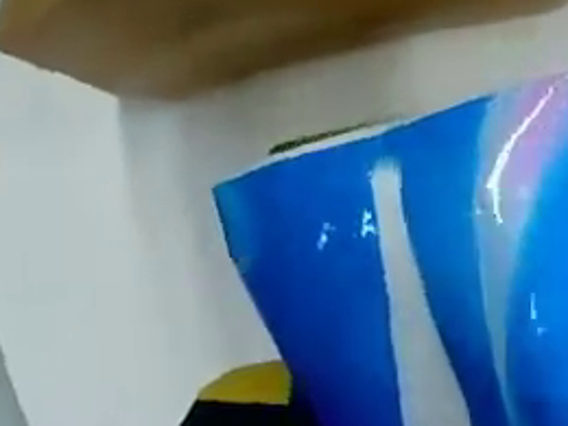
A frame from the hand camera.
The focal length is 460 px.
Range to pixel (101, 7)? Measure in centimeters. ~9.5 cm
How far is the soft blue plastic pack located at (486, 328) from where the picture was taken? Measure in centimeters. ~6.7 cm
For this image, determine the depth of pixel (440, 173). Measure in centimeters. ~6.9 cm
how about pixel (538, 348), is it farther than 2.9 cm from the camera yes
